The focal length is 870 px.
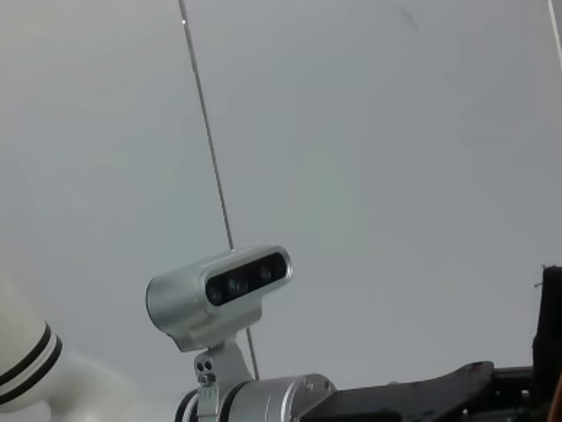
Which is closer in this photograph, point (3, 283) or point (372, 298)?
point (3, 283)

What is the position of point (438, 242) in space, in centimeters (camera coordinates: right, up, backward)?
(16.6, -3.4, -92.5)

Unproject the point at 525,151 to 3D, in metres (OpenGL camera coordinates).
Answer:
(0.263, 0.064, -0.945)

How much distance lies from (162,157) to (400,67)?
0.880 ft

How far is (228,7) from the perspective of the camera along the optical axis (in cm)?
87.8

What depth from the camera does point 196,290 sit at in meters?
0.530

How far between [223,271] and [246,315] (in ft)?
0.122

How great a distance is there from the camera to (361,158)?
90.8 cm

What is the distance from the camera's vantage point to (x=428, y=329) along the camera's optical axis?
923 mm

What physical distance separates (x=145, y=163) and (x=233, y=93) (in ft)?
0.372

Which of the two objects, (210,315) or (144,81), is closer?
(210,315)

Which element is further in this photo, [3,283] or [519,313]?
[519,313]

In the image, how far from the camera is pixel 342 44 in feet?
2.971

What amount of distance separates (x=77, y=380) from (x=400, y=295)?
0.425 metres

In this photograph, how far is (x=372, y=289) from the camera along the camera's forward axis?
2.982 feet

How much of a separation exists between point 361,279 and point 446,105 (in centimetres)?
20.7

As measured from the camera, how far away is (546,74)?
0.951 meters

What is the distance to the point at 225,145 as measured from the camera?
2.871 feet

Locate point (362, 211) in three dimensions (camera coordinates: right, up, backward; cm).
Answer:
(8.5, 0.0, -90.7)

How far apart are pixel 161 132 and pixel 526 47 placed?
1.331 ft

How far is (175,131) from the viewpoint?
862 millimetres
